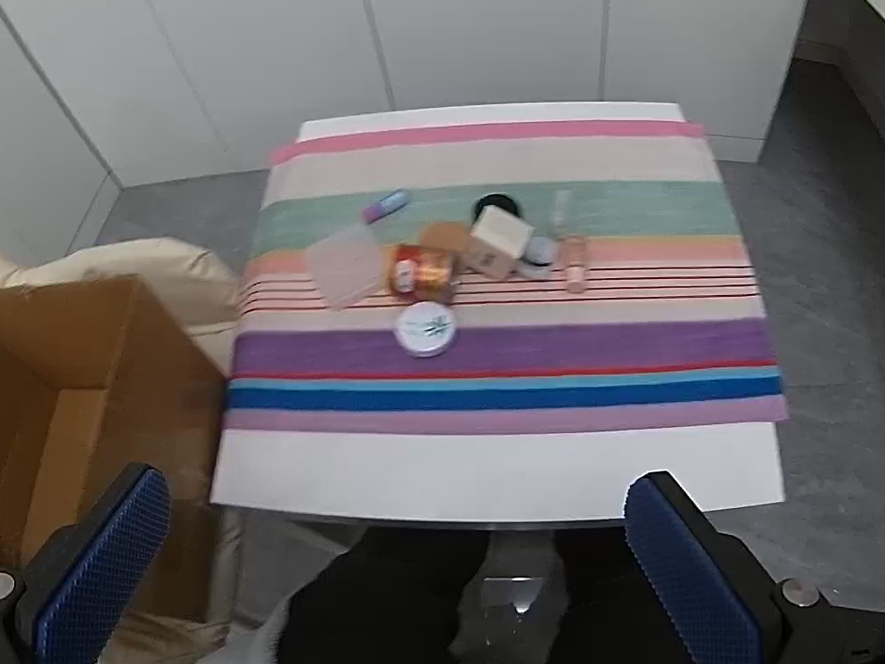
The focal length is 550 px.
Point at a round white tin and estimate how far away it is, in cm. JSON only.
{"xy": [425, 330], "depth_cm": 53.7}
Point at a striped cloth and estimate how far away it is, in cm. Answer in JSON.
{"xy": [570, 368], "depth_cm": 49.9}
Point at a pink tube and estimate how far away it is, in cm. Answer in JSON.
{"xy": [575, 267], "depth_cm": 53.6}
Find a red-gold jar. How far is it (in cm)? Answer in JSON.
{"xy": [423, 272], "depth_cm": 52.5}
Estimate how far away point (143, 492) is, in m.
0.098
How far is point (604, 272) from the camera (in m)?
0.544
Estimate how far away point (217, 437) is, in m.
0.544
